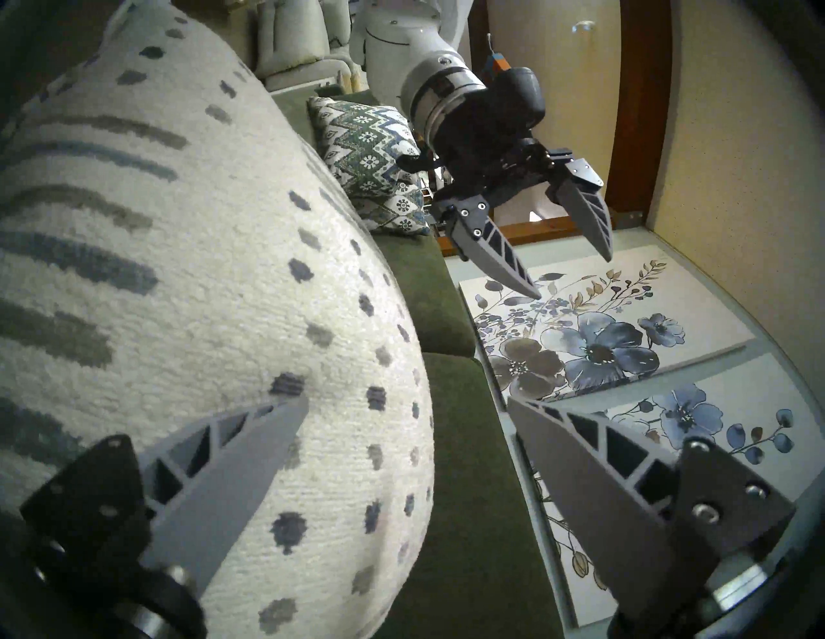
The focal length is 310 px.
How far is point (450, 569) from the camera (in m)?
0.47
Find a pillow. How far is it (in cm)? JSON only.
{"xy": [362, 138], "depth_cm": 97.4}
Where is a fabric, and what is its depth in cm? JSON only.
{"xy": [479, 549], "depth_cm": 50.9}
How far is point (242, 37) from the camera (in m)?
1.63
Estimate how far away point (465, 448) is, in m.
0.67
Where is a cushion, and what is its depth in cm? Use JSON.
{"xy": [290, 25], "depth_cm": 165.3}
